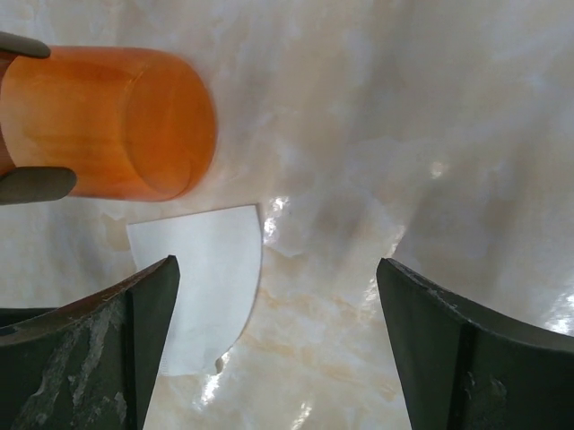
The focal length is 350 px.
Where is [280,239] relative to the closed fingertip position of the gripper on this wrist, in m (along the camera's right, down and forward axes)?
(0.000, -0.008, 0.045)

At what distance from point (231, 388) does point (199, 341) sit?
0.038 metres

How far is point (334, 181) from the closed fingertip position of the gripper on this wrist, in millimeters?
52

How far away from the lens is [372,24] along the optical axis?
0.151 m

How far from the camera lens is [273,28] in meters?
0.174

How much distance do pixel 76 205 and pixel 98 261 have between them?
0.049m

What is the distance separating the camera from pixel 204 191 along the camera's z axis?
0.707ft

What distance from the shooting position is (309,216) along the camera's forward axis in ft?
0.599

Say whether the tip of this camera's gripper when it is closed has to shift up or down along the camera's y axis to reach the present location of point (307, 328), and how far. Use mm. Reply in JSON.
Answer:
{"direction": "down", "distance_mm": 41}

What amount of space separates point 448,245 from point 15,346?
0.489 feet

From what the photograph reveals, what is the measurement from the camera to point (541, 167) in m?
0.131

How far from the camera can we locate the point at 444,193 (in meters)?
0.149

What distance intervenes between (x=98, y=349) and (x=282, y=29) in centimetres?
15.9

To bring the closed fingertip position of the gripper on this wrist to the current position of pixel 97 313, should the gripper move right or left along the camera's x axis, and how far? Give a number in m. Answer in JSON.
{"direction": "left", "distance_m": 0.043}

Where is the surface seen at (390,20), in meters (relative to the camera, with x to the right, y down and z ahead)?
(0.044, -0.084, 0.147)

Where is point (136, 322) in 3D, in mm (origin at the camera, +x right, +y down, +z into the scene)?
(-45, 31, 104)

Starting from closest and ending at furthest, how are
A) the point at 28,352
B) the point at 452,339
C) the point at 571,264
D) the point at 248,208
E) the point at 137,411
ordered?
1. the point at 28,352
2. the point at 452,339
3. the point at 137,411
4. the point at 571,264
5. the point at 248,208

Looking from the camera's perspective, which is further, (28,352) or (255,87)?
(255,87)

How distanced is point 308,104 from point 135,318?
12.3 centimetres

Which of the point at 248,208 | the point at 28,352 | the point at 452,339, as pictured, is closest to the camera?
the point at 28,352

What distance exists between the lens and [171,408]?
0.273 m

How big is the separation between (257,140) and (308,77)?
0.139 feet

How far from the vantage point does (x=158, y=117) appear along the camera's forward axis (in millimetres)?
174

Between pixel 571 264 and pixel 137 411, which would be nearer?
pixel 137 411

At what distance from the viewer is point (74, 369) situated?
0.074 meters

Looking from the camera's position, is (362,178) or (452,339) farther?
(362,178)

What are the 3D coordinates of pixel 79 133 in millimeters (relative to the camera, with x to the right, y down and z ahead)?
(-88, -36, 148)
